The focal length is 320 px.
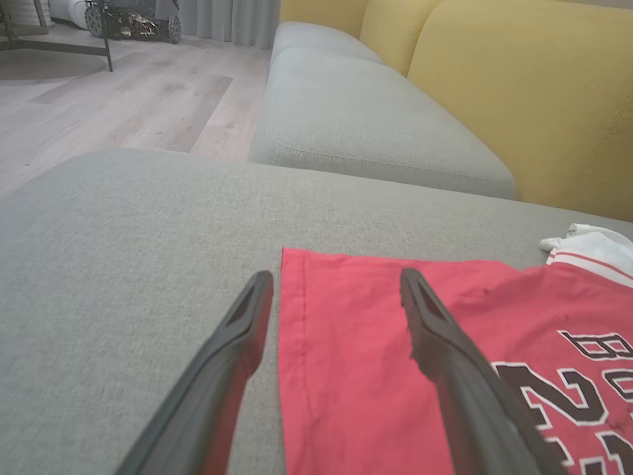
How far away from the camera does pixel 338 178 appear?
0.431 m

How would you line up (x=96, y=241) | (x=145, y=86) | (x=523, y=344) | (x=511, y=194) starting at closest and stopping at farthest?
(x=523, y=344) → (x=96, y=241) → (x=511, y=194) → (x=145, y=86)

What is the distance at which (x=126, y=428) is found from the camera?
16.2 centimetres

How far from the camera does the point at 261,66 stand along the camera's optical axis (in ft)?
8.645

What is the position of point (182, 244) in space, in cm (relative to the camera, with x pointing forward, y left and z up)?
(27.4, 11.1, -0.6)

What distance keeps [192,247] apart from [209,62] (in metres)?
2.655

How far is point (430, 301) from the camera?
87mm

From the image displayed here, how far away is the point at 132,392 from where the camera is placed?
6.91 inches

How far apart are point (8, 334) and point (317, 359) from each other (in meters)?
0.188

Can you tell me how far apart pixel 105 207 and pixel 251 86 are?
80.89 inches

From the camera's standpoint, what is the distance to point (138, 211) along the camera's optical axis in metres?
0.305

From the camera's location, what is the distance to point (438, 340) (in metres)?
0.076

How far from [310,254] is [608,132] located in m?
0.639

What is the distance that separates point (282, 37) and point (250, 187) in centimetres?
178.6

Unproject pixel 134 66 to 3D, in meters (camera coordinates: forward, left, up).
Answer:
(2.034, 1.112, 1.043)

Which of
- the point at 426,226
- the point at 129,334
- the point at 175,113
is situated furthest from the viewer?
the point at 175,113

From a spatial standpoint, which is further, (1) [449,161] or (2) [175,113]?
(2) [175,113]

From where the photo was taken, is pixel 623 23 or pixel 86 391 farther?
pixel 623 23

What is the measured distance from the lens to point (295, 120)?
65.9 cm

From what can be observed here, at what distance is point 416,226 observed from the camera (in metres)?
0.344

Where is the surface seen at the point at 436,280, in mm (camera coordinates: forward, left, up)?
(266, -102, -36)

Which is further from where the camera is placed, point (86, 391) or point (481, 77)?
point (481, 77)

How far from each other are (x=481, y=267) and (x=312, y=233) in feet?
0.514
